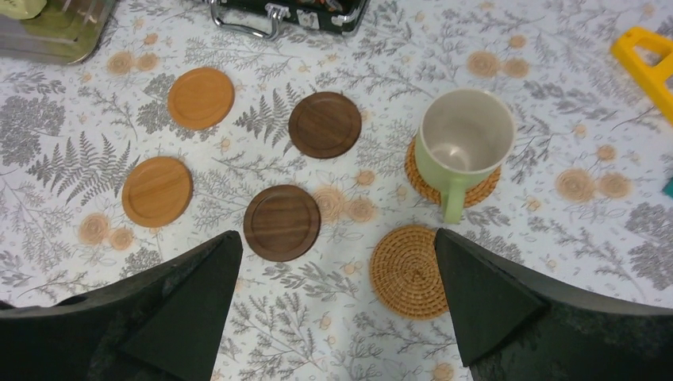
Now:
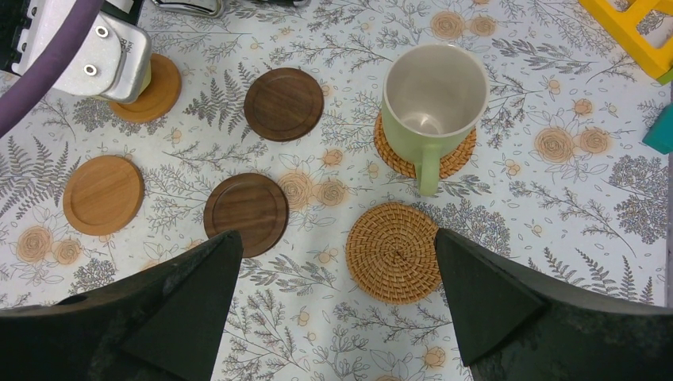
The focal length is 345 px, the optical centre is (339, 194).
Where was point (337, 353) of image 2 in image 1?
[353, 358]
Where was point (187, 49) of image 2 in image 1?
[242, 67]
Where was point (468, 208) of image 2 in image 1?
[487, 237]
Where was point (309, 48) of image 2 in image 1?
[352, 75]
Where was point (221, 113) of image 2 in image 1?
[267, 127]
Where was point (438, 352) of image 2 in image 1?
[447, 368]
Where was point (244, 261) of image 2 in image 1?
[276, 264]
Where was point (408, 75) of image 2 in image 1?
[443, 112]
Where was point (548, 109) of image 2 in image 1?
[572, 152]
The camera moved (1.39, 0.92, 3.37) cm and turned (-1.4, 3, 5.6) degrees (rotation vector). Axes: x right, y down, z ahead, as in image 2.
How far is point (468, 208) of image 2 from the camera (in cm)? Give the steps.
In image 1: (487, 237)
Lens distortion: small
With the camera's turn undone = (487, 237) rotated by (1.4, -3, -5.6) degrees = (469, 214)
Shift in y = 214 − 208 = 6 px, too small to triangulate
Estimated depth ≈ 34.9 cm
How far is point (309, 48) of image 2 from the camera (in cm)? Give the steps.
In image 1: (352, 75)
Lens distortion: small
With the camera's turn undone = (352, 75) rotated by (1.4, -3, -5.6) degrees = (322, 66)
Shift in y = 66 − 48 = 18 px
Pixels from centre = 66 − 194 = -128 px
Depth = (focal length × move down − pixels from centre × move ahead) / shift = (345 × 0.92 − (-128) × 3.37) / 18 = (317.4 − (-431.36)) / 18 = 748.76 / 18 = 41.6 cm
